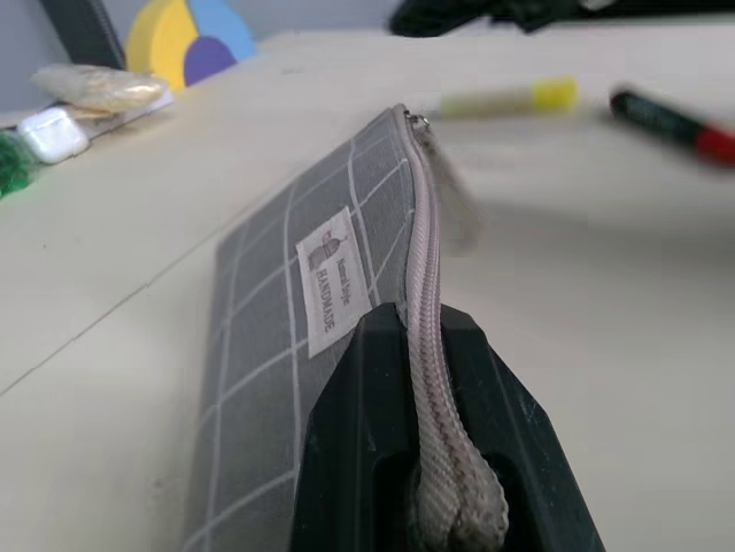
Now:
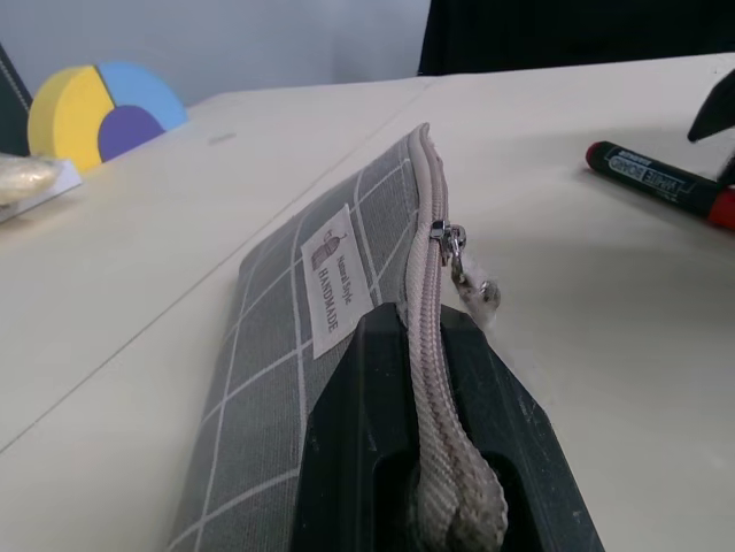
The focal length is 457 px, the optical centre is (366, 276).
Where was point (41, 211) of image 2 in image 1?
[144, 121]
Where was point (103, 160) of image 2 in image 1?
[187, 84]
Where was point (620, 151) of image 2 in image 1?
[638, 101]
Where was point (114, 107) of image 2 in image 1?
[198, 36]
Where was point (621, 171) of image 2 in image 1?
[637, 118]
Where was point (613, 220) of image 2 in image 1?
[622, 152]
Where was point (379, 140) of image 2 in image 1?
[435, 82]
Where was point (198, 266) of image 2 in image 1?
[289, 166]
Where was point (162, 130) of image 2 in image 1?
[235, 61]
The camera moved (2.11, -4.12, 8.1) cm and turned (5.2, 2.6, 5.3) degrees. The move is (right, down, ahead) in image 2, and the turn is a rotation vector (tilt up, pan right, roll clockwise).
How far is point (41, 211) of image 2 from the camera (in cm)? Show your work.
In image 1: (144, 121)
Lens distortion: small
With the camera's turn undone = (144, 121) rotated by (-5.2, -2.6, -5.3) degrees = (112, 185)
Shift in x = 112 - 41 = 71 px
Pixels from centre = 112 - 366 = -254 px
Depth = (focal length × move right - pixels from centre × move ahead) / shift = (457 × 2.11 - (-254) × 8.1) / 71 = (964.27 - (-2057.4)) / 71 = 3021.67 / 71 = 42.6 cm
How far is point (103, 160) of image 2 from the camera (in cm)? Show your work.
In image 1: (187, 84)
Lens distortion: small
With the camera's turn undone = (187, 84) rotated by (-5.2, -2.6, -5.3) degrees = (154, 146)
Shift in x = 154 - 103 = 51 px
Pixels from centre = 154 - 366 = -212 px
Depth = (focal length × move right - pixels from centre × move ahead) / shift = (457 × 2.11 - (-212) × 8.1) / 51 = (964.27 - (-1717.2)) / 51 = 2681.47 / 51 = 52.6 cm
